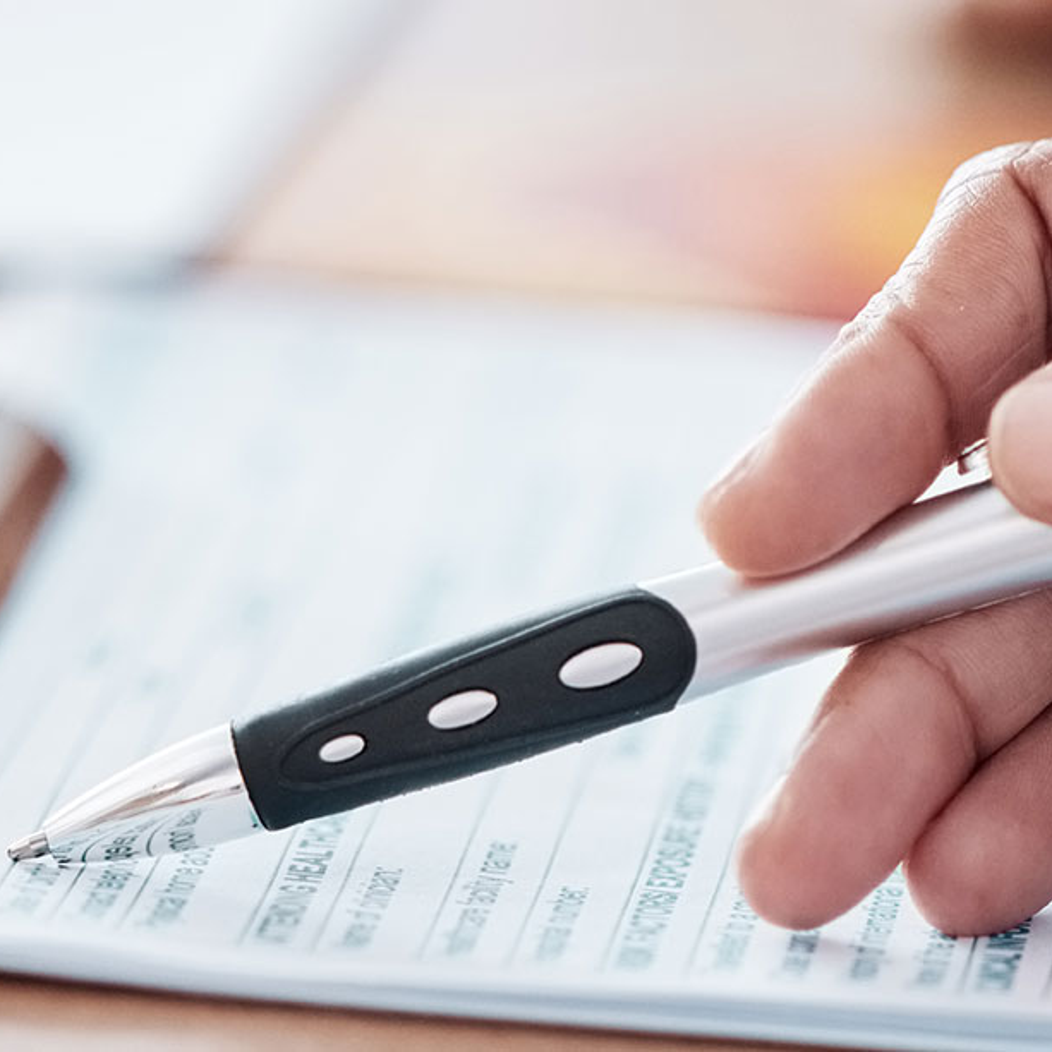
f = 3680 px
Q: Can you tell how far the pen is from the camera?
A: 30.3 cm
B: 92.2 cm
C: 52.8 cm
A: A: 30.3 cm
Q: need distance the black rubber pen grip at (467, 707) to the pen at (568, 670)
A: 0.9 cm
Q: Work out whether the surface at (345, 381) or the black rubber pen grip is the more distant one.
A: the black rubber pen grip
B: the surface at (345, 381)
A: B: the surface at (345, 381)
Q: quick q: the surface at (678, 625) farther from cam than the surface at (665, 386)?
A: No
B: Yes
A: A: No
